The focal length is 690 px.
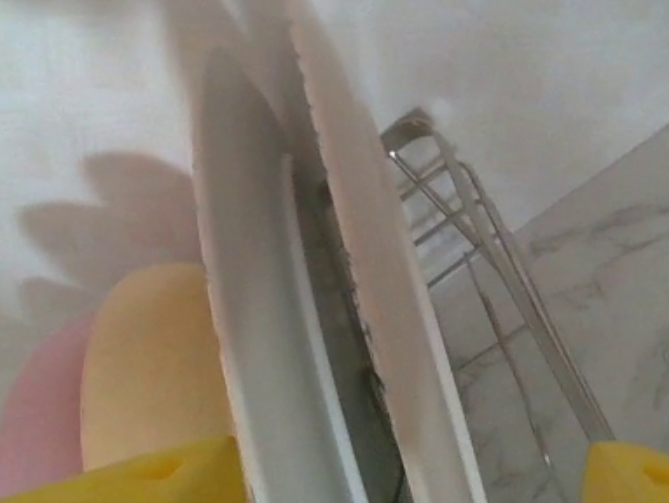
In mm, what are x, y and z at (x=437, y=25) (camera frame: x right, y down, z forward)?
(47, -103, 303)

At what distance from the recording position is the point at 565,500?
11.97 inches

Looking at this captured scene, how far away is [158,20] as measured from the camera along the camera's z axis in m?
0.285

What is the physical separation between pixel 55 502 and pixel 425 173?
0.988 feet

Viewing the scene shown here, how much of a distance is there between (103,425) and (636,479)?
169 mm

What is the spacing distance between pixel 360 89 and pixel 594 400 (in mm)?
184

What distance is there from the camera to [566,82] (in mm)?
334

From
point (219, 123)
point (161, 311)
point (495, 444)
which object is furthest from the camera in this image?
point (495, 444)

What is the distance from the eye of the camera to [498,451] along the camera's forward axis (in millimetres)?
344

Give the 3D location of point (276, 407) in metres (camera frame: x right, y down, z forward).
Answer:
(-0.011, 0.030, 0.139)

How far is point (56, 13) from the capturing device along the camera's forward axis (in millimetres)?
277

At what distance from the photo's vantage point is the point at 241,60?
303 mm

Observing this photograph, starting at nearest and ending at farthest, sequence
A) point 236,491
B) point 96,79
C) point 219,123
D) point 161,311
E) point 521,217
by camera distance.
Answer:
point 236,491 < point 219,123 < point 161,311 < point 96,79 < point 521,217

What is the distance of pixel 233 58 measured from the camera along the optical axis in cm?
30.2

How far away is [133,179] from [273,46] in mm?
96

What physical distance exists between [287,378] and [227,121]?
6.8cm

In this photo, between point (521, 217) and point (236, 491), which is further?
point (521, 217)

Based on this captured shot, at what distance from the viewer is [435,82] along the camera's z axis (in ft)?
1.064

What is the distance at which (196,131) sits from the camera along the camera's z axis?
157mm

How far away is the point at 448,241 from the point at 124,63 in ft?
0.638

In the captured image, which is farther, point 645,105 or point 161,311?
point 645,105

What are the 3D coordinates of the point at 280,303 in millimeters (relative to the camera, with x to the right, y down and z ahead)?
(-12, 11, 155)

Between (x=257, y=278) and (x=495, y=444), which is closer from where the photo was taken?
(x=257, y=278)
